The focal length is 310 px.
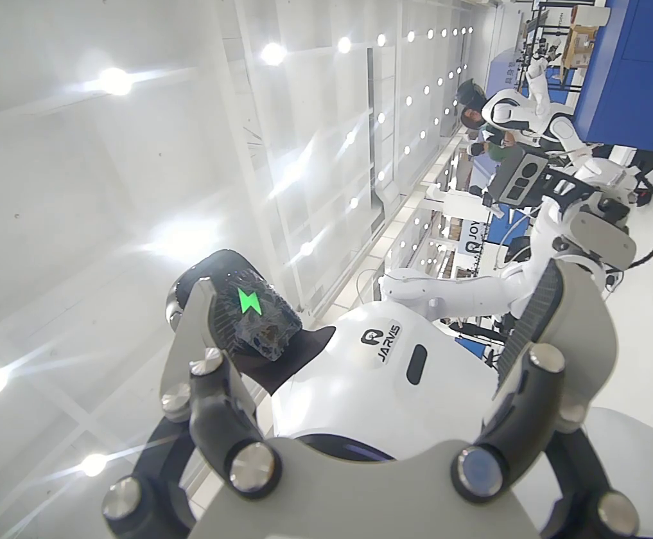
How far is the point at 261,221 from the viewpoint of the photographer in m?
4.527

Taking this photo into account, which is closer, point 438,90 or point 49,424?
point 49,424

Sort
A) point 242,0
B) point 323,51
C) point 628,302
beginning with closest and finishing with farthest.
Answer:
1. point 628,302
2. point 242,0
3. point 323,51

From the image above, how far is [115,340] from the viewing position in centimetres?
348.3

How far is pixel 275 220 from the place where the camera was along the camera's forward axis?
4.738 metres

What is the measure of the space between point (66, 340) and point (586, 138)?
4.302 metres

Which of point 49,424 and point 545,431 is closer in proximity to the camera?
point 545,431

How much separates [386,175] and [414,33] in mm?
3151

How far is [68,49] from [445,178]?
22.198 feet

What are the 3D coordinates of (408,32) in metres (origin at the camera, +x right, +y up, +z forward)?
(1.746, 5.052, 6.089)

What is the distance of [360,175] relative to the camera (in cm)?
596.5

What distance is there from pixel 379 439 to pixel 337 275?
5671 millimetres

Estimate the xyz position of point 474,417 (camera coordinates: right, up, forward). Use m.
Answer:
(0.208, -0.205, 0.407)

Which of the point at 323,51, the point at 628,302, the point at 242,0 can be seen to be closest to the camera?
the point at 628,302

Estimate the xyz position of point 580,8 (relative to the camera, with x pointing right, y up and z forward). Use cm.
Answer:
(106.2, 110.7, 107.1)

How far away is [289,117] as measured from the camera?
14.930 ft

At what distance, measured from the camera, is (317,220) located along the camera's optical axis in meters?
5.385

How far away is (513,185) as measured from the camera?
34.3cm

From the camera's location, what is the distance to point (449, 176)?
274.60 inches

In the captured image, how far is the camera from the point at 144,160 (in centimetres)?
330.9

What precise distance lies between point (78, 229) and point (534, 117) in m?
3.865

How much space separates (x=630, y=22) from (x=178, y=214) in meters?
3.940

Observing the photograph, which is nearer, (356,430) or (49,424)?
(356,430)
